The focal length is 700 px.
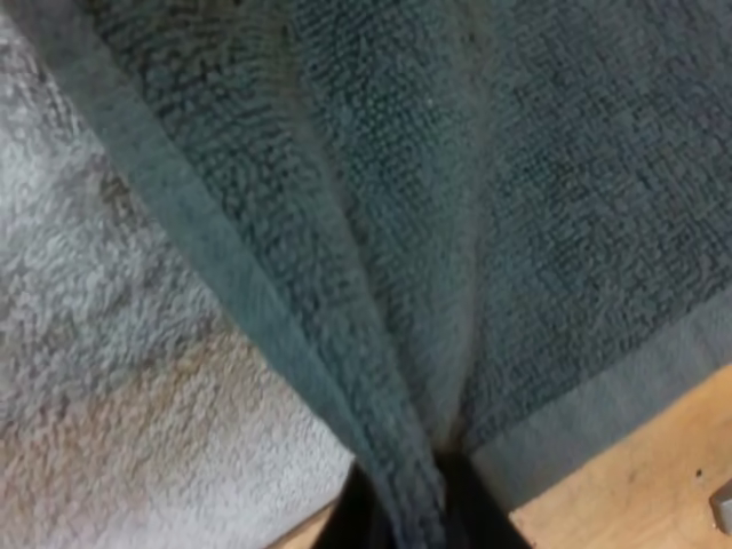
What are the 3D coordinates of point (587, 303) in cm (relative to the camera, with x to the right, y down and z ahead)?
(4.1, 0.3, 14.0)

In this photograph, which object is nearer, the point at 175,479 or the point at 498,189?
the point at 498,189

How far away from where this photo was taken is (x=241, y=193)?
0.353ft

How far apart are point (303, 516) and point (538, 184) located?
112mm

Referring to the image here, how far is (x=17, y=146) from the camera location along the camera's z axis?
0.445 ft

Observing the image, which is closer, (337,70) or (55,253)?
(337,70)

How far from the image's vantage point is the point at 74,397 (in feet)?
0.509

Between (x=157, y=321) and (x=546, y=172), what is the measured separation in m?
0.091

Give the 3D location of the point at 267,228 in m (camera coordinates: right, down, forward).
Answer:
(-0.018, -0.009, 0.108)

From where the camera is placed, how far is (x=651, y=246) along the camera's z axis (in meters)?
0.143

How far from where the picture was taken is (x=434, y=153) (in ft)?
0.404

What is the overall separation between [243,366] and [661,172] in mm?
105

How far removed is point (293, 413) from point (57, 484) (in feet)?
0.185

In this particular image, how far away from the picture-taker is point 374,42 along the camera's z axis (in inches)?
4.55

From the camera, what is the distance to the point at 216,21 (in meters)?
0.105

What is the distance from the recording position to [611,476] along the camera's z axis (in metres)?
0.245

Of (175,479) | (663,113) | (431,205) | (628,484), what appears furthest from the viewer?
(628,484)

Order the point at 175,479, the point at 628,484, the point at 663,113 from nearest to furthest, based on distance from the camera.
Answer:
the point at 663,113, the point at 175,479, the point at 628,484

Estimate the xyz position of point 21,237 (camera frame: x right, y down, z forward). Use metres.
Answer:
(-0.072, -0.010, 0.141)

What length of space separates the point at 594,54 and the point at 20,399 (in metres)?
0.138

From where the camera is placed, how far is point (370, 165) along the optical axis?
120 mm

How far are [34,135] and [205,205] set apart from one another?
5.2 cm

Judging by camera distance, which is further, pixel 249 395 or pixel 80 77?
pixel 249 395
